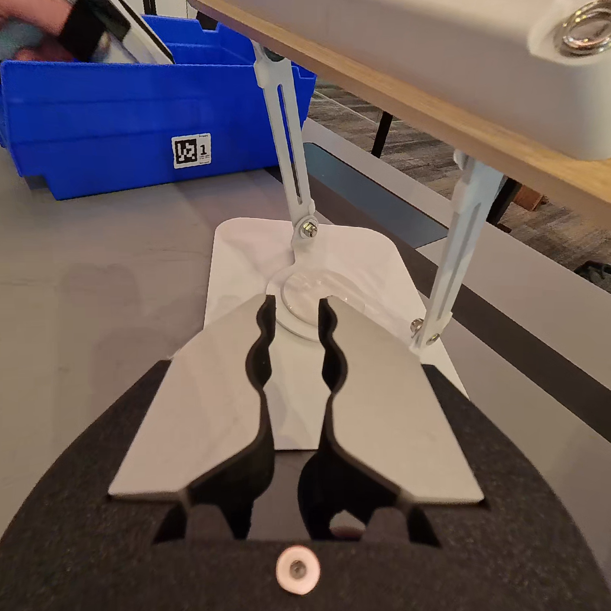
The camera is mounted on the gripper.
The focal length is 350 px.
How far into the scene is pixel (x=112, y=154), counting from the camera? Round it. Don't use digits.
Thirty-one centimetres

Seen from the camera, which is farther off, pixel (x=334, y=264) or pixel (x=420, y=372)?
Pixel (x=334, y=264)

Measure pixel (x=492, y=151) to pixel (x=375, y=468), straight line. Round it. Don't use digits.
Nine centimetres

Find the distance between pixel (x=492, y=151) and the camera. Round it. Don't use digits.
Ten centimetres

